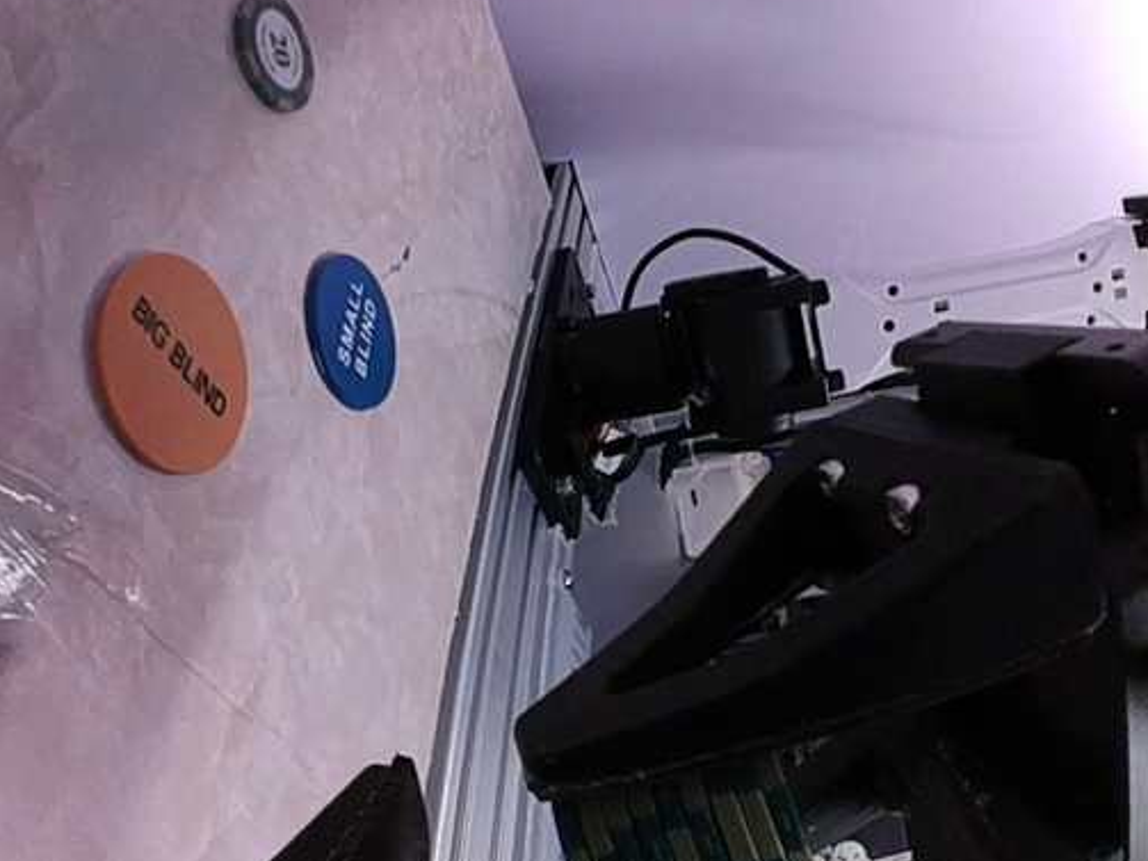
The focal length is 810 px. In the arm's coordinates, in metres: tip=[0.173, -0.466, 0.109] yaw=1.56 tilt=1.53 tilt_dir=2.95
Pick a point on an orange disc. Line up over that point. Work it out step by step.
Orange disc: pixel (170, 366)
Spot straight below the gripper: (668, 802)
Error right in the image ≈ -0.040 m
Error up in the image ≈ 0.081 m
Image right, in the arm's axes = (cos(yaw), sin(yaw)) = (cos(1.56), sin(1.56)) = (0.011, 1.000)
Image up, in the arm's axes = (-sin(yaw), cos(yaw)) = (-1.000, 0.011)
Move = error right × image right + error up × image up = -0.040 × (0.011, 1.000) + 0.081 × (-1.000, 0.011) = (-0.081, -0.039) m
New position = tip + move = (0.173, -0.466) + (-0.081, -0.039) = (0.092, -0.505) m
Distance to move = √((-0.081)² + (-0.039)²) = 0.090 m
Lined up before moving (within 0.02 m)? 0.090 ≥ 0.02, so no
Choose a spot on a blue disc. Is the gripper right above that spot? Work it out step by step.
Blue disc: pixel (348, 316)
Spot straight below the gripper: (668, 802)
Error right in the image ≈ -0.005 m
Error up in the image ≈ 0.157 m
Image right, in the arm's axes = (cos(yaw), sin(yaw)) = (cos(1.56), sin(1.56)) = (0.011, 1.000)
Image up, in the arm's axes = (-sin(yaw), cos(yaw)) = (-1.000, 0.011)
Move = error right × image right + error up × image up = -0.005 × (0.011, 1.000) + 0.157 × (-1.000, 0.011) = (-0.157, -0.003) m
New position = tip + move = (0.173, -0.466) + (-0.157, -0.003) = (0.016, -0.469) m
Distance to move = √((-0.157)² + (-0.003)²) = 0.157 m
Lined up (within 0.02 m)? 0.157 ≥ 0.02, so no
